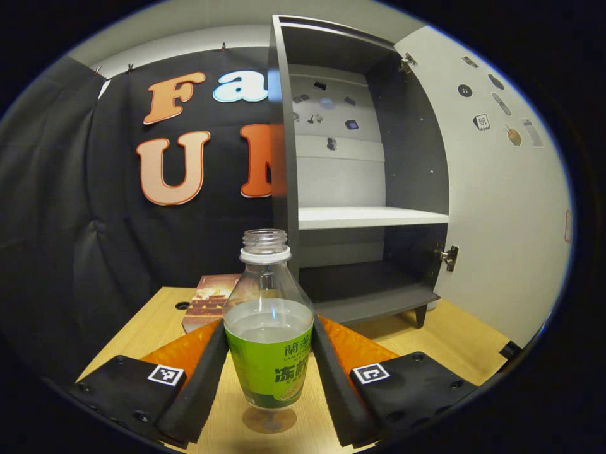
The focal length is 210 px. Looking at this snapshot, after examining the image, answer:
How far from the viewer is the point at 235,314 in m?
0.109

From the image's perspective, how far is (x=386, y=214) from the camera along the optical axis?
35.9cm

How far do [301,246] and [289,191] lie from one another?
0.318 meters

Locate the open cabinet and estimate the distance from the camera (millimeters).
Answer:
(365, 218), 310 millimeters

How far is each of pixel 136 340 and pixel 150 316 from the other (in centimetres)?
14.6

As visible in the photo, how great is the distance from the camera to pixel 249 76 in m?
0.625

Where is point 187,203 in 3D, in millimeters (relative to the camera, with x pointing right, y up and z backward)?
(-430, 104, -666)

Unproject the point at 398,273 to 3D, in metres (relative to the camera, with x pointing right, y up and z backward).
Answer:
(0.275, -0.147, -0.517)

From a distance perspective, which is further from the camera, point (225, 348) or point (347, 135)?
point (347, 135)

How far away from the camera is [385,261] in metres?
0.615

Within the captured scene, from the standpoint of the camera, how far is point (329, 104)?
1.849 feet

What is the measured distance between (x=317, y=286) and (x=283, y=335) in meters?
0.375

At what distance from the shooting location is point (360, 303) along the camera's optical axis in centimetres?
38.3

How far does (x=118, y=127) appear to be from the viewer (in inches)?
20.15

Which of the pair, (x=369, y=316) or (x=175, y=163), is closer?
(x=369, y=316)

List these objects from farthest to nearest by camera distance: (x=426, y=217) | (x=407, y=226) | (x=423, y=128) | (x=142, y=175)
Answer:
(x=142, y=175) > (x=407, y=226) > (x=423, y=128) > (x=426, y=217)

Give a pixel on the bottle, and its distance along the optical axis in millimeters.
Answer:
(269,328), 103 millimeters

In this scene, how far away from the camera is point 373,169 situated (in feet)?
1.999

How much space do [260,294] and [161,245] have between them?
79.1cm

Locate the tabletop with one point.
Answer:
[452,343]
